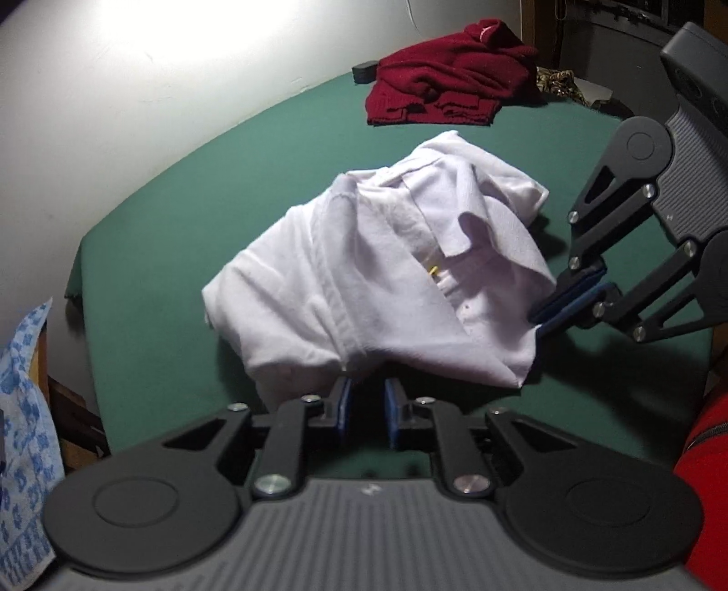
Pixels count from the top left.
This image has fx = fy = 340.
- Find the crumpled white knitted garment. Give the pixel, then the depth in millimeters.
- column 378, row 273, 182 millimetres
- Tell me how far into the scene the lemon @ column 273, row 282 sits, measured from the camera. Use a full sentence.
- The camera can't see the lemon from here.
- Looking at this photo, what's the depth of the spot at column 637, row 287? Use a full sentence.
- The spot at column 637, row 287 has a depth from the camera of 135 millimetres.
